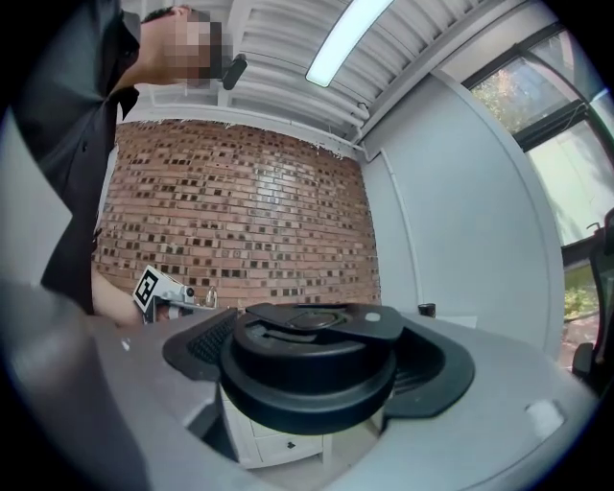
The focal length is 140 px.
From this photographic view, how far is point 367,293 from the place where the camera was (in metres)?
1.220

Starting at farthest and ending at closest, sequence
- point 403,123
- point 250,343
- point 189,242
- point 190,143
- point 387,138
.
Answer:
point 387,138, point 403,123, point 190,143, point 189,242, point 250,343

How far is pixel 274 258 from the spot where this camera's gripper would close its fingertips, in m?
0.892

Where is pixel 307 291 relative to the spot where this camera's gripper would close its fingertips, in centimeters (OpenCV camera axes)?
(-0.9, 29.6, 89.8)

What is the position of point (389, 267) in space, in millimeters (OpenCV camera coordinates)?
(734, 228, 1223)

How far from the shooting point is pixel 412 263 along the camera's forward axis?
3.383 feet

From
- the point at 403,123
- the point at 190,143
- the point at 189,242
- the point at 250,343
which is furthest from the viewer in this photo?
the point at 403,123

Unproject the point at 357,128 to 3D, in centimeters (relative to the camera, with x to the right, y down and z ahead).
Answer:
(52.9, -127.2, 132.8)

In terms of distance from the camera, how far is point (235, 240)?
88.6 cm

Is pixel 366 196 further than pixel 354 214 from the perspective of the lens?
Yes

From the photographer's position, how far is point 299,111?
54.66 inches

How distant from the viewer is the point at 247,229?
936 mm

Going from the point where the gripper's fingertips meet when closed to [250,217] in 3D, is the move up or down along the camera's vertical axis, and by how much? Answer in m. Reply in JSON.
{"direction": "up", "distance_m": 0.227}

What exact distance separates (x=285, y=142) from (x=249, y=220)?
2.975ft

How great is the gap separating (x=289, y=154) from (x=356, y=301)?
1.452m

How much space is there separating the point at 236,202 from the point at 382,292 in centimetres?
146.5

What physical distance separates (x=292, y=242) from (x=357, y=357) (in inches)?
39.11

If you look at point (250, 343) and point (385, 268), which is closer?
point (250, 343)

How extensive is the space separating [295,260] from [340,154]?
4.447ft

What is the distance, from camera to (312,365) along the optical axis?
0.062 metres

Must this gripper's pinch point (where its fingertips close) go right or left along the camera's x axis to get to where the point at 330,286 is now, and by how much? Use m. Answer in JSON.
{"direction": "right", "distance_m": 0.167}

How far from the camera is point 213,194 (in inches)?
34.85

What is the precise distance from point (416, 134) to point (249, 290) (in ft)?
6.035

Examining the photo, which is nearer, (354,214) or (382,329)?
(382,329)

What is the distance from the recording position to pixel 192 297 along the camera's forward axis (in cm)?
21.9

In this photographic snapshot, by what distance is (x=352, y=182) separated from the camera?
1.490 m

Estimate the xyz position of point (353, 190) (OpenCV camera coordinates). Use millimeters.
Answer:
(465, -552, 1462)
